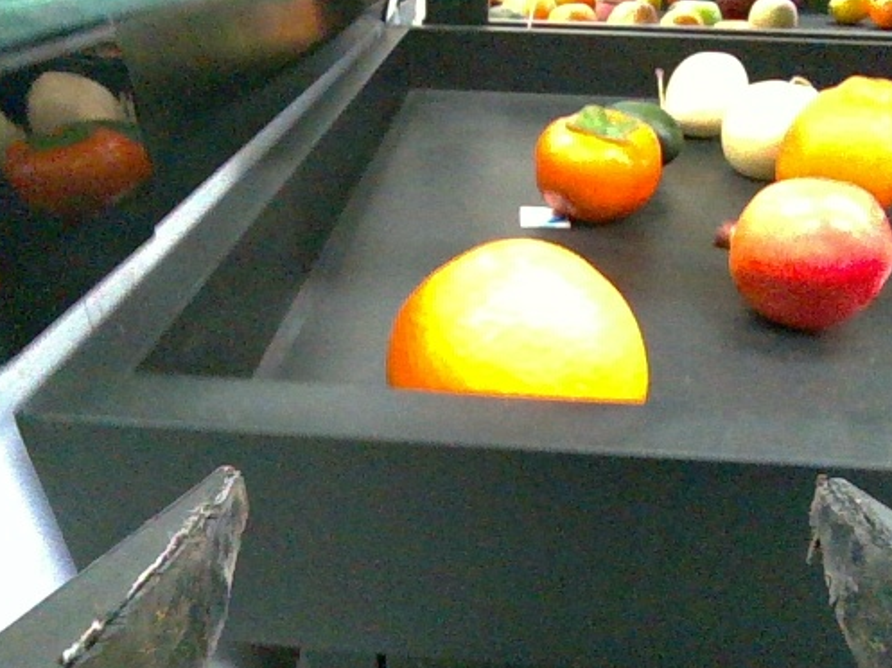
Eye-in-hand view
how much further forward from the gripper tips to the half-hidden orange seen at (519, 320)
Measure in mm. No need to be exact.
125mm.
